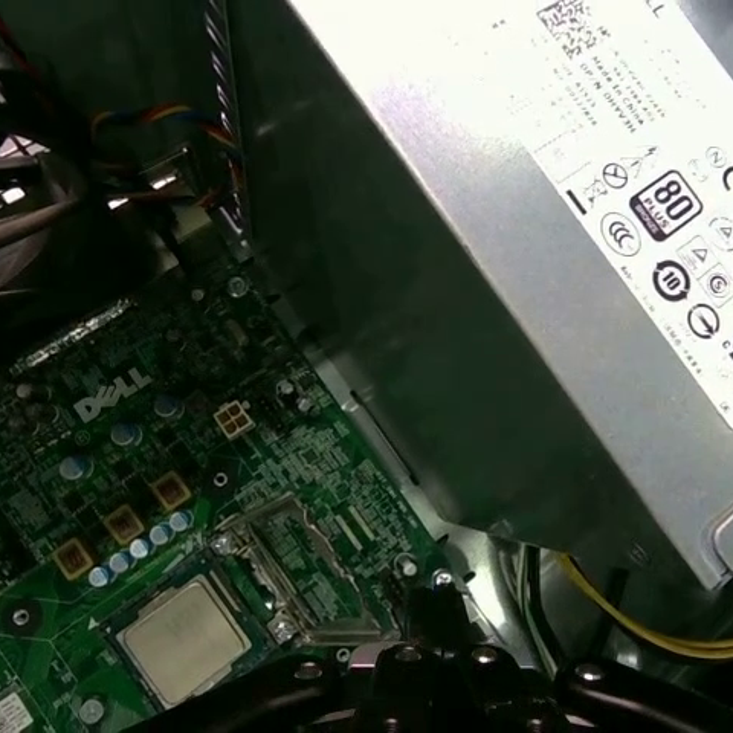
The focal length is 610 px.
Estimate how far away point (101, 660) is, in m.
0.20
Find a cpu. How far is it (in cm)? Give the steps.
Location: (185, 639)
Endpoints: (139, 672), (229, 611)
Size in the image = sqrt((229 - 139)^2 + (672 - 611)^2) = 109 px
Physical size ≈ 3.4 cm
Depth = focal length * physical size / size in the image = 610 * 3.4 / 109 = 19.0 cm
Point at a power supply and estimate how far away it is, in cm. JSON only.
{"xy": [597, 231], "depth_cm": 9.6}
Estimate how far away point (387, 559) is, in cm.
22.0
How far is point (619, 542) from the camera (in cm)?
10.7
